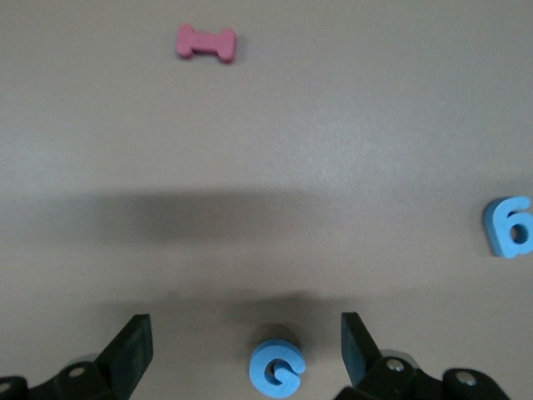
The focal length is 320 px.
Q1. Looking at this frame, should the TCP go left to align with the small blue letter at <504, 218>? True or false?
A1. false

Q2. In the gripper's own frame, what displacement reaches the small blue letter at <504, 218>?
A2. 14.4 cm right / 4.8 cm up / 2.0 cm forward

